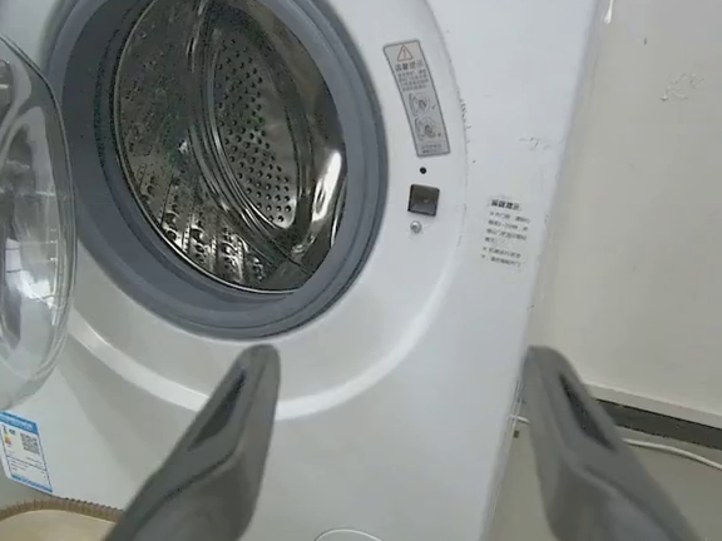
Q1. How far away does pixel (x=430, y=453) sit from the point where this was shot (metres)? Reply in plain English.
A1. Measured from the camera, pixel (x=430, y=453) is 0.524 m away.

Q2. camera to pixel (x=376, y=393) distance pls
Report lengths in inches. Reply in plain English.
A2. Pixel (x=376, y=393) has a depth from the camera of 20.6 in.

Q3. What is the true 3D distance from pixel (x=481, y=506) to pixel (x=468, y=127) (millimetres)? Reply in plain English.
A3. The direct distance between pixel (x=481, y=506) and pixel (x=468, y=127) works out to 321 mm.

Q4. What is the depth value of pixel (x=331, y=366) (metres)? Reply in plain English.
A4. In camera coordinates, pixel (x=331, y=366) has a depth of 0.550 m.

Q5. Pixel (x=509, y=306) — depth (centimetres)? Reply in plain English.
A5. Seen from the camera, pixel (x=509, y=306) lies at a depth of 45.4 cm.

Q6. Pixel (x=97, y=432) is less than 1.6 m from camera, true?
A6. yes

